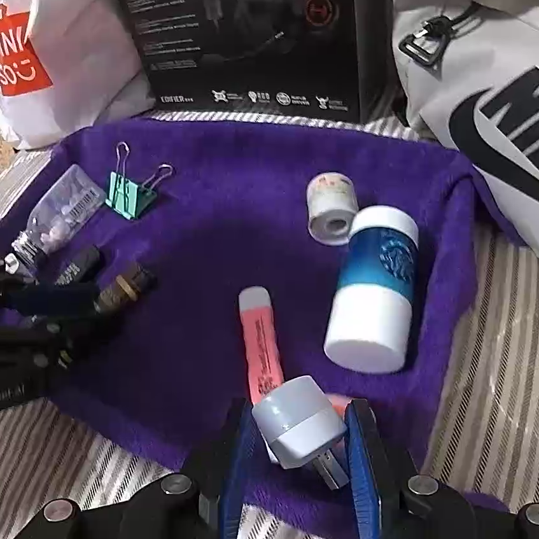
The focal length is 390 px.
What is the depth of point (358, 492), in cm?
8.6
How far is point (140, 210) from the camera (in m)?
0.256
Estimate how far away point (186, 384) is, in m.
0.190
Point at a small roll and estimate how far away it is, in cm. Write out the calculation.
Position in the image: (331, 200)
Edge pixels: (332, 172), (332, 245)
Apparent size = 245 − 172 = 73 px
Actual size ≈ 4.1 cm
Distance = focal length × actual size ÷ apparent size = 390 × 4.1 ÷ 73 = 21.9 cm
